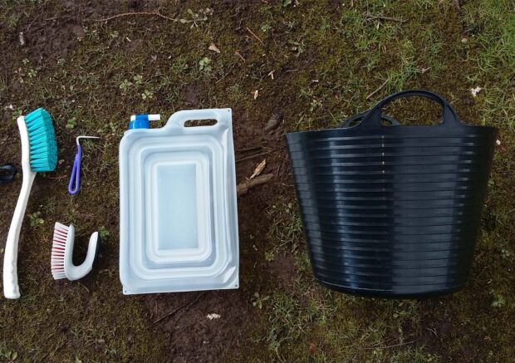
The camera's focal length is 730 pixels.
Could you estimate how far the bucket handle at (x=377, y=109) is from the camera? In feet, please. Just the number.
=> 4.4
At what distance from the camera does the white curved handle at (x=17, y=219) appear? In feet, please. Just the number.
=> 5.4
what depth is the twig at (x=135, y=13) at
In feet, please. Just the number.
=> 5.6
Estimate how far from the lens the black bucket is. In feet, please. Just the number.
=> 4.4
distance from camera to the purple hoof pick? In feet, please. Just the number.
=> 5.5
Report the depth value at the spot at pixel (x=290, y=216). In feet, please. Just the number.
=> 5.4
